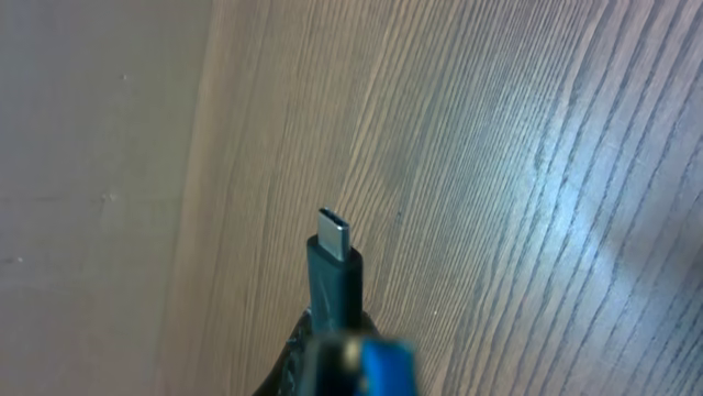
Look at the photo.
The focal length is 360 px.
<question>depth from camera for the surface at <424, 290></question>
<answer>303 millimeters</answer>
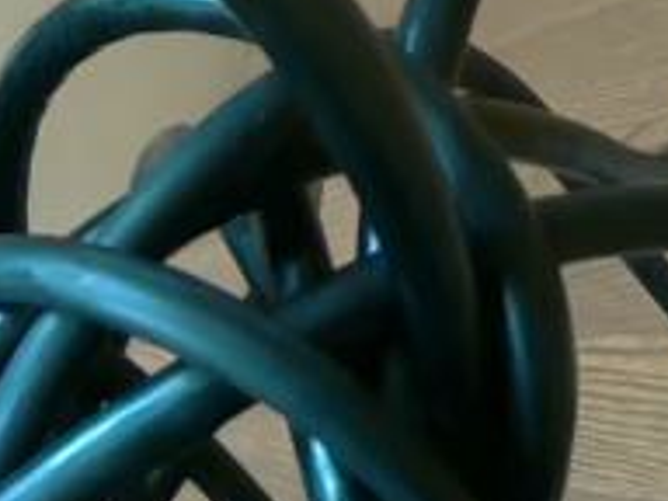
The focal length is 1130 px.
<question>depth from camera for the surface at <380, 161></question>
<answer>76 millimeters</answer>
